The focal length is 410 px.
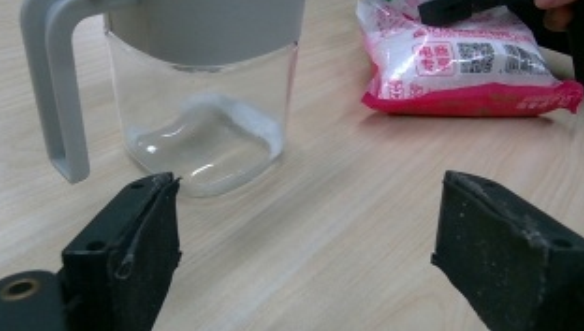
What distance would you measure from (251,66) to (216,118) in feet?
0.087

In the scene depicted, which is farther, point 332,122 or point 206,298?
point 332,122

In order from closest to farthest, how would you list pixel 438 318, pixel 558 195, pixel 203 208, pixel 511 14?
1. pixel 438 318
2. pixel 203 208
3. pixel 558 195
4. pixel 511 14

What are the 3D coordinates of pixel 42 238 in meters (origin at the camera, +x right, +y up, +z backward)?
(-0.101, -0.030, -0.160)

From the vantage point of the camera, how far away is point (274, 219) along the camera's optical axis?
0.185 metres

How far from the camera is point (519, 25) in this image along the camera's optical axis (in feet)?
0.978

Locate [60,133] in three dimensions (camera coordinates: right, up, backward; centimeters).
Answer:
(-8.7, 1.2, -14.9)

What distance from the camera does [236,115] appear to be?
171mm

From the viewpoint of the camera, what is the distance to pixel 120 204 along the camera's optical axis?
81 millimetres

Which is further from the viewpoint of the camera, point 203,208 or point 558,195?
point 558,195

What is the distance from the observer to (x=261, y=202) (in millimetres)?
192

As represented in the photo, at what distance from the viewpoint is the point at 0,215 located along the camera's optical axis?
0.545 ft

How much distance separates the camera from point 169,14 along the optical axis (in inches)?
5.24

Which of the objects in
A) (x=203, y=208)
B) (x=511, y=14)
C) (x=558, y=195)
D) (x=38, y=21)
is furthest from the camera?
(x=511, y=14)

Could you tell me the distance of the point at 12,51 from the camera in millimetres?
279

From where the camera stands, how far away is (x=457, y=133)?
0.869 feet

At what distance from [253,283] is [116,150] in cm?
10.7

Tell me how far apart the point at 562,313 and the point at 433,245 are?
11.9cm

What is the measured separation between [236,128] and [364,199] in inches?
2.91

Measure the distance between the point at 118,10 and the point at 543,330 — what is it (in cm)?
15.1

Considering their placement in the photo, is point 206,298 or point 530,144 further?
point 530,144

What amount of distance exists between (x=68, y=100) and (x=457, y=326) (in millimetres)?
163

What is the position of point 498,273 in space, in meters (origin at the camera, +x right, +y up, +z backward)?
(0.039, -0.021, -0.078)
